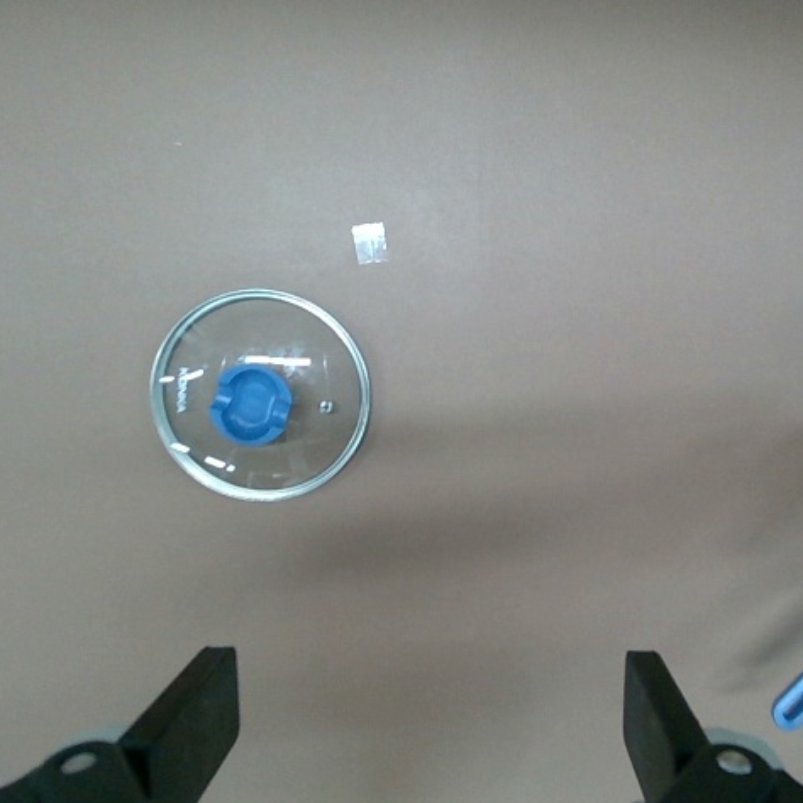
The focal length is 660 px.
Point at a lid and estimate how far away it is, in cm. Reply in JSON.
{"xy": [258, 376], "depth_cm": 50.6}
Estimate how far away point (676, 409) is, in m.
0.574
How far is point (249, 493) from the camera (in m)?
0.542
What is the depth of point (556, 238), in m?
0.533
